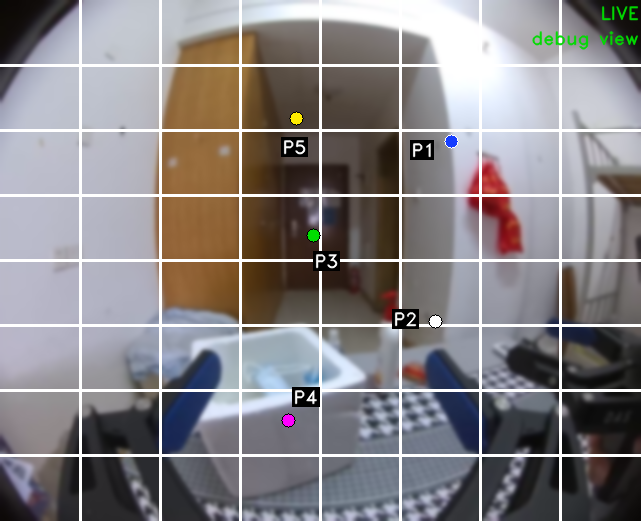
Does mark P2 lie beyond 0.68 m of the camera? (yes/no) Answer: Yes
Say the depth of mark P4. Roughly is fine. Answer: Roughly 0.2 m
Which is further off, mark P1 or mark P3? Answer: Mark P3
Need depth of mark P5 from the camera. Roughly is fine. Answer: Roughly 2.9 m
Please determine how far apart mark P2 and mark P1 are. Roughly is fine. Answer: Roughly 1.2 m
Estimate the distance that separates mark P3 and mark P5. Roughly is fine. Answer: Roughly 1.8 m
